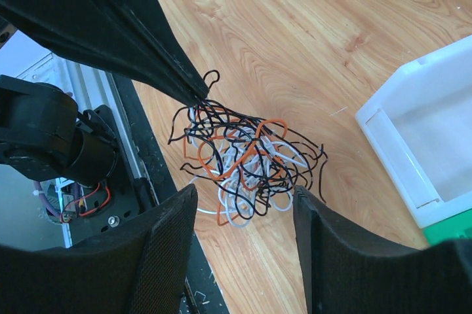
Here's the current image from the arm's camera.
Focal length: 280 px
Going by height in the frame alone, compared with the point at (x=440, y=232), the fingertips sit higher.
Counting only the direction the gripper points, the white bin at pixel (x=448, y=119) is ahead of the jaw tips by 5.1in.
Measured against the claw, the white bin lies right.
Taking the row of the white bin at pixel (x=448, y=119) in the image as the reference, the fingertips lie below it.
